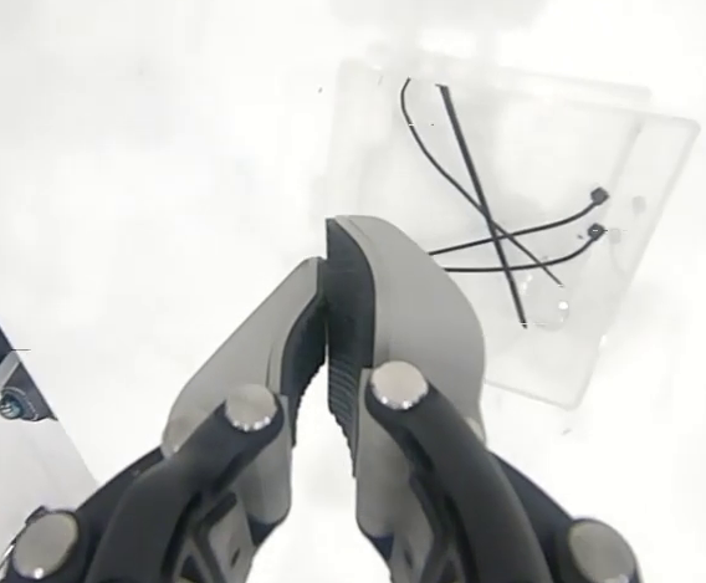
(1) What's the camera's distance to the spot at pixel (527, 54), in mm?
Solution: 173
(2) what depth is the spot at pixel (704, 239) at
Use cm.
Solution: 18.6
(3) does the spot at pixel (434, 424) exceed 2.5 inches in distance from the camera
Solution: Yes
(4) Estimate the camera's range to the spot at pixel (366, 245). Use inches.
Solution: 4.5
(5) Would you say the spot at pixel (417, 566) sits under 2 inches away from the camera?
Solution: No
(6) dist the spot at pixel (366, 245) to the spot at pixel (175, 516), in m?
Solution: 0.062
